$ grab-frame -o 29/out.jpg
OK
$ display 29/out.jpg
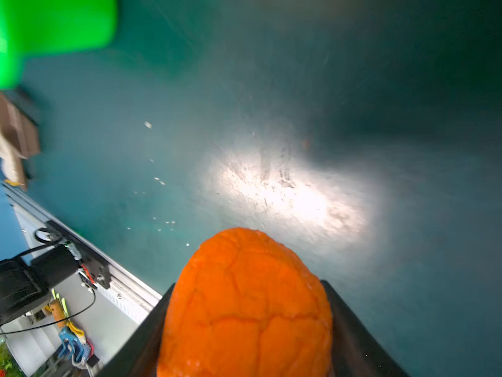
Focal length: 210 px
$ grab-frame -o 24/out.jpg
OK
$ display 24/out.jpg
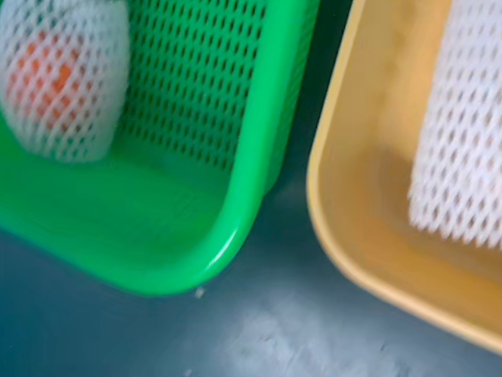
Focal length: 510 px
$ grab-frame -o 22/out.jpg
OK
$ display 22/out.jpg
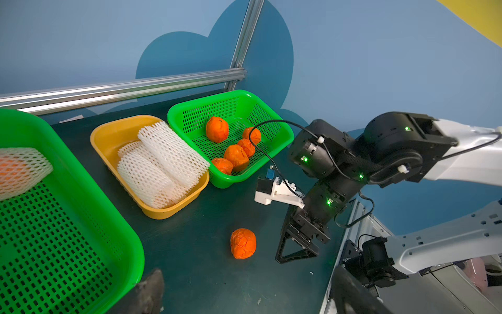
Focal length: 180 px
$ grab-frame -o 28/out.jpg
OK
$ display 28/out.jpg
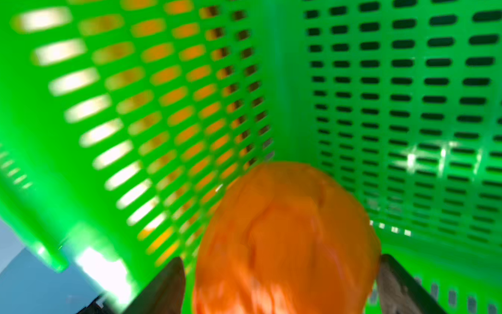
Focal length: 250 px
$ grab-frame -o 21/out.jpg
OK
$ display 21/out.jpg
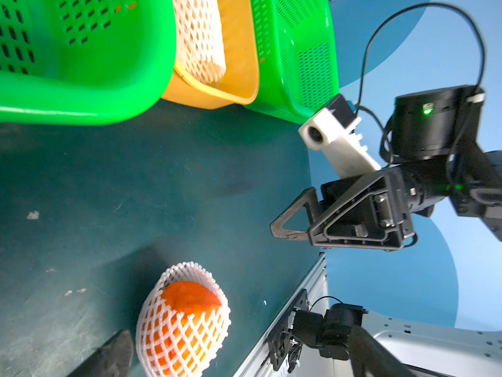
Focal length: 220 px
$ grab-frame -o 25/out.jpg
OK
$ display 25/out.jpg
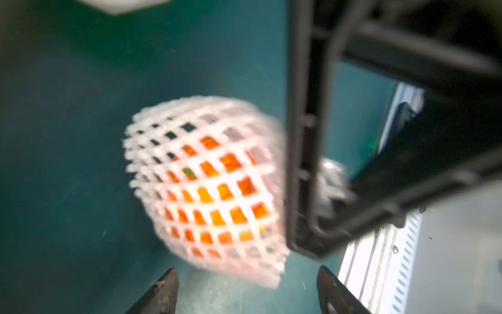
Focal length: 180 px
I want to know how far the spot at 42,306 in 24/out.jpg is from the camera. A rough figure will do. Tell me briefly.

46 centimetres from the camera.

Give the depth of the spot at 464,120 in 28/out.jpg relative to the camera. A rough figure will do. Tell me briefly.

9 centimetres.

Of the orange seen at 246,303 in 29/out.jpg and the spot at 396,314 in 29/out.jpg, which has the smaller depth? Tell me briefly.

Pretty sure it's the orange seen at 246,303 in 29/out.jpg.

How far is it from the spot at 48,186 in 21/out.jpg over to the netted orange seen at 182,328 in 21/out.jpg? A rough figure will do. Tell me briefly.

~14 centimetres

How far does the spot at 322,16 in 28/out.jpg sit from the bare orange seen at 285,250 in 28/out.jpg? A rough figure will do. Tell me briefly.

Roughly 9 centimetres.

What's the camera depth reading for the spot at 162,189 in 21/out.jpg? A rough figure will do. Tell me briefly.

Close to 23 centimetres.

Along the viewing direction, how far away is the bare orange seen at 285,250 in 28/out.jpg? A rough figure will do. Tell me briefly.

About 9 centimetres from the camera.

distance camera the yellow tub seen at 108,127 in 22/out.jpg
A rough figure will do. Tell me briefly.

About 38 centimetres.

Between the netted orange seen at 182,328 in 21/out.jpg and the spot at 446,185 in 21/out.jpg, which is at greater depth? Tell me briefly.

That would be the spot at 446,185 in 21/out.jpg.

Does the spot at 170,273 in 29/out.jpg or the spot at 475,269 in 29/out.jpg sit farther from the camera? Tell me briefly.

The spot at 170,273 in 29/out.jpg sits farther back.

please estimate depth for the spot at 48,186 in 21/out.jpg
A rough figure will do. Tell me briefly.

The depth is 15 centimetres.

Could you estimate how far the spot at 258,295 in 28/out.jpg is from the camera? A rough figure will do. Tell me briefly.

It's roughly 9 centimetres from the lens.

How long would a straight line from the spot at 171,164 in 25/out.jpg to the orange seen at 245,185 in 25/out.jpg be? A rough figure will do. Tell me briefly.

Estimated: 4 centimetres.

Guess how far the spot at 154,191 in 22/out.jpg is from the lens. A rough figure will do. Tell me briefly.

That's 31 centimetres.

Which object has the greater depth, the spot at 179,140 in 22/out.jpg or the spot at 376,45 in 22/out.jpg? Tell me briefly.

I think the spot at 376,45 in 22/out.jpg.

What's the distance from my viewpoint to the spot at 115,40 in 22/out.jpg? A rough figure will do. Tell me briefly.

Somewhere near 41 centimetres.

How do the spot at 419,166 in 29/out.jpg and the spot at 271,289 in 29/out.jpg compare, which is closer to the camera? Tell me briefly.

The spot at 271,289 in 29/out.jpg, I think.

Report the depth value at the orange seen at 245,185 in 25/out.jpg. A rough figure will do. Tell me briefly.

About 8 centimetres from the camera.

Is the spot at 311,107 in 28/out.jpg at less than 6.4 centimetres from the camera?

nope

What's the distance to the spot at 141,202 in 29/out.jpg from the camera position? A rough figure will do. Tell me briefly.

28 centimetres.

